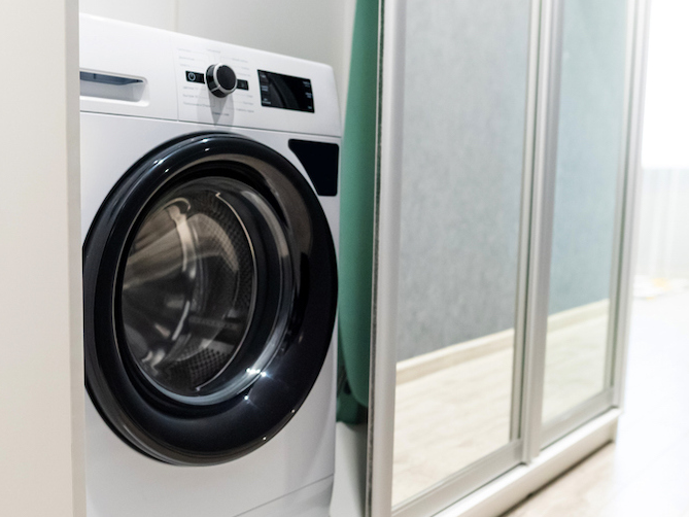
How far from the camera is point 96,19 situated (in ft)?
3.08

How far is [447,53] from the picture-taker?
1.43 meters

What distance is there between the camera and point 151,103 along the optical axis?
965 millimetres

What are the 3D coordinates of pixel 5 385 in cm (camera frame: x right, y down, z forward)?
(-42, 16, 85)

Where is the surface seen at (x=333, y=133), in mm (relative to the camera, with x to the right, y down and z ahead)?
(-22, -221, 1262)

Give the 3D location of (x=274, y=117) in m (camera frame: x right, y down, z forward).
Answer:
(-0.11, -0.23, 1.15)

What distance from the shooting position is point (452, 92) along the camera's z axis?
4.78 ft

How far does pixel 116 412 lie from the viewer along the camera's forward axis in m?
0.92

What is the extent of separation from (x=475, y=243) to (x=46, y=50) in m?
1.04

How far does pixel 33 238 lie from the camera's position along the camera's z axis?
78 centimetres

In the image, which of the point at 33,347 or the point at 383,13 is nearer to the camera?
the point at 33,347

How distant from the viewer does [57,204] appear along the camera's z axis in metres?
0.74

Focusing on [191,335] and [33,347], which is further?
[191,335]

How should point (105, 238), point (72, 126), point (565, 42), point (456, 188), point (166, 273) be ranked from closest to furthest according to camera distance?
point (72, 126), point (105, 238), point (166, 273), point (456, 188), point (565, 42)

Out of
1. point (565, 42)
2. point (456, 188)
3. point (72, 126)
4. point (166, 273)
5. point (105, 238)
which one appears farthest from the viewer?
point (565, 42)

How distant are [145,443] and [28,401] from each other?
0.20 meters

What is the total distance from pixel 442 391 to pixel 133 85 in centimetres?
88

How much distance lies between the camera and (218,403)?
1.09 meters

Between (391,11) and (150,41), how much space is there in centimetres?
43

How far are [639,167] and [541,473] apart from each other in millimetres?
983

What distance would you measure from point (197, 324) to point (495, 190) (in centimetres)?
79

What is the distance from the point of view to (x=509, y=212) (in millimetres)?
1666

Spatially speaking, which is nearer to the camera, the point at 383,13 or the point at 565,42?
the point at 383,13
